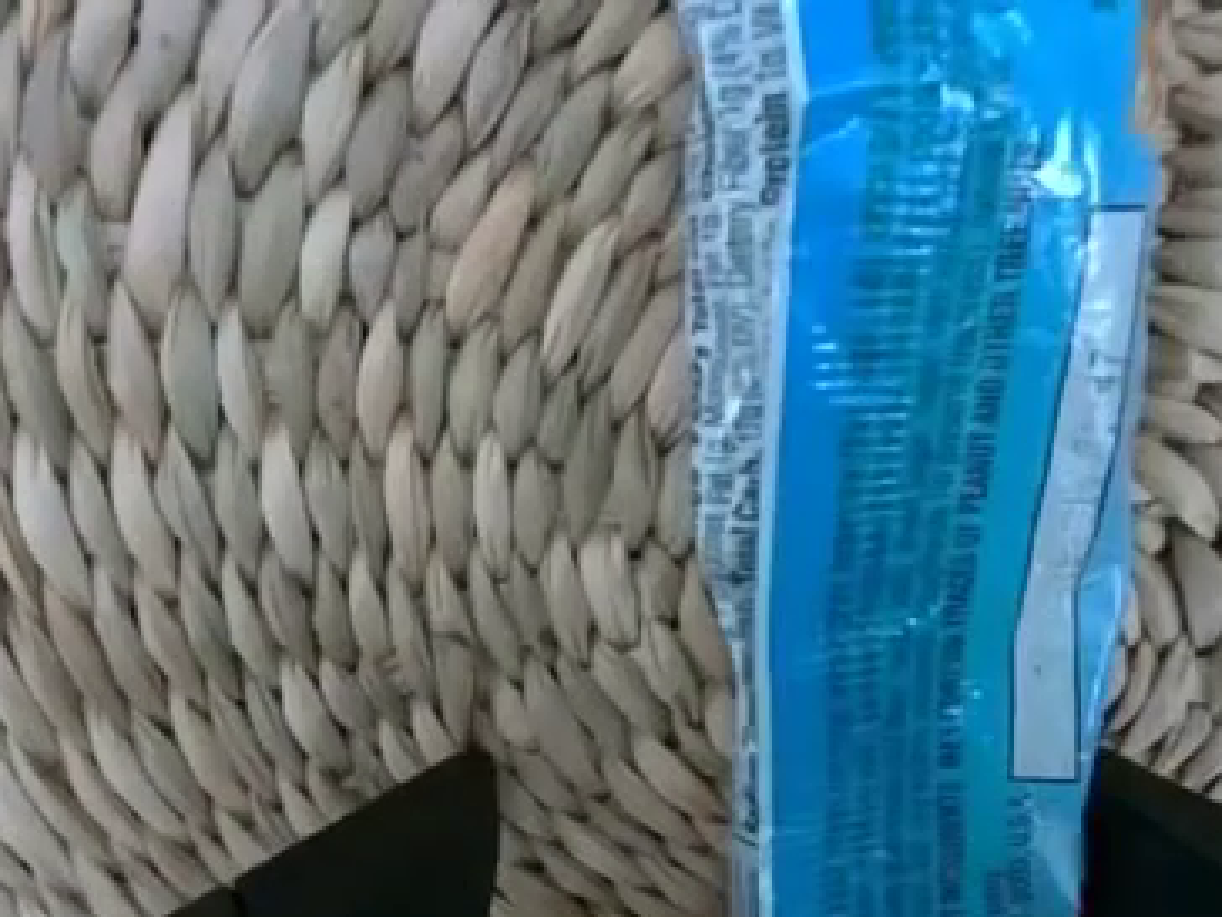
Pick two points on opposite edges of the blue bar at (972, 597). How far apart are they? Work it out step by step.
Physical size ≈ 3.2 cm
Endpoints: (720, 606), (1126, 593)
Size in pixels = √((1126 − 720)² + (606 − 593)²) = 406 px
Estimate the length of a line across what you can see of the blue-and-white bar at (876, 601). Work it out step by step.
Physical size ≈ 3.1 cm
Endpoints: (715, 607), (1121, 594)
Size in pixels = √((1121 − 715)² + (607 − 594)²) = 406 px
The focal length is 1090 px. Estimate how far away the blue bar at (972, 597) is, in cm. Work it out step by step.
Depth = focal length × physical size / size in pixels = 1090 × 3.2 / 406 = 8.6 cm
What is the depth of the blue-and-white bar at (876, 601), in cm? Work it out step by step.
Depth = focal length × physical size / size in pixels = 1090 × 3.1 / 406 = 8.3 cm
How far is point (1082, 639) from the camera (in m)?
0.085
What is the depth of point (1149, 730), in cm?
10.5
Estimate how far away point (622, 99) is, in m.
0.082
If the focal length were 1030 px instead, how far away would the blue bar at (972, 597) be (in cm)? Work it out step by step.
Depth = focal length × physical size / size in pixels = 1030 × 3.2 / 406 = 8.1 cm
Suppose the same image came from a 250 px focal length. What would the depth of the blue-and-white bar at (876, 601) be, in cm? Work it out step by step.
Depth = focal length × physical size / size in pixels = 250 × 3.1 / 406 = 1.9 cm
